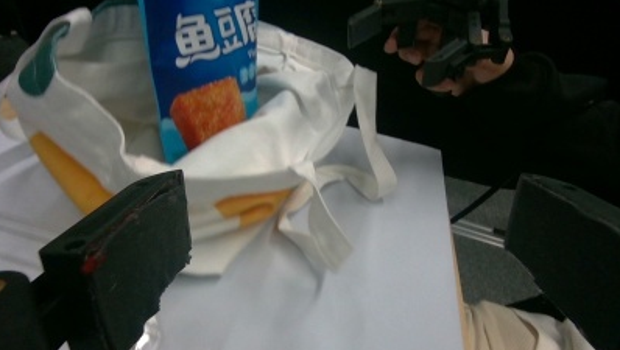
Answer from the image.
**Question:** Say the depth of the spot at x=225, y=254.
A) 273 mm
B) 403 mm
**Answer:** A) 273 mm

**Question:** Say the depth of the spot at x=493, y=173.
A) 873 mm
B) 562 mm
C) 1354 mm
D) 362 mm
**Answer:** C) 1354 mm

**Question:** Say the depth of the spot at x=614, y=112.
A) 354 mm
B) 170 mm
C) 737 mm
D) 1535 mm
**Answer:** A) 354 mm

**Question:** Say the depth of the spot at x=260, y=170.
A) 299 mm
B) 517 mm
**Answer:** A) 299 mm

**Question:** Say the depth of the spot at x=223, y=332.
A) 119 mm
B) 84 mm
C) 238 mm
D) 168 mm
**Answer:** C) 238 mm

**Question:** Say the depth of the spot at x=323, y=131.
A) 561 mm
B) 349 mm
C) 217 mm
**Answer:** B) 349 mm

